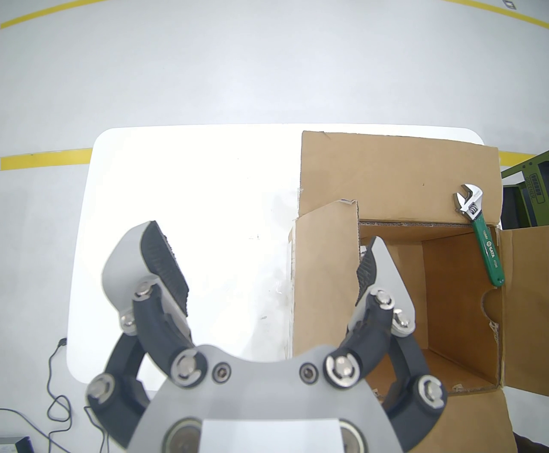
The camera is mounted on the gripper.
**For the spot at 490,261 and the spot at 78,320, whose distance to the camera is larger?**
the spot at 78,320

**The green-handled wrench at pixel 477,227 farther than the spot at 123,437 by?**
approximately 8.7in

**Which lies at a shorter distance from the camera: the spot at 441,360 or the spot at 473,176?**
the spot at 473,176

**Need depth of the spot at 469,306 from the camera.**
approximately 12.3in

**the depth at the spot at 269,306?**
approximately 16.8in

